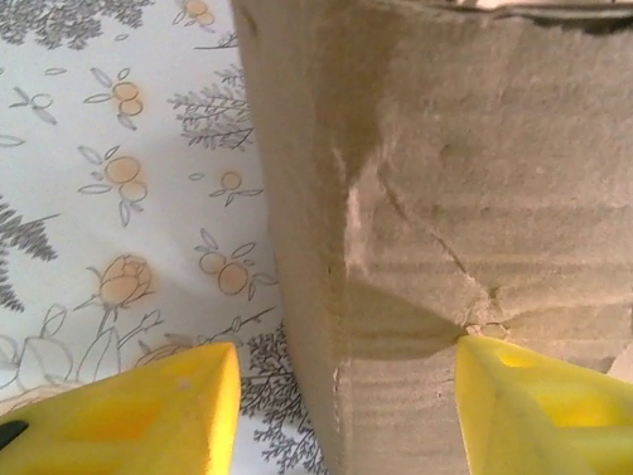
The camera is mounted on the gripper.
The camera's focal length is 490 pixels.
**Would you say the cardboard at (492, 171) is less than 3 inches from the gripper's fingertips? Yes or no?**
yes

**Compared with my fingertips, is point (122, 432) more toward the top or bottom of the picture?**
bottom

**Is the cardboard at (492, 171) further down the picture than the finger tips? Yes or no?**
no

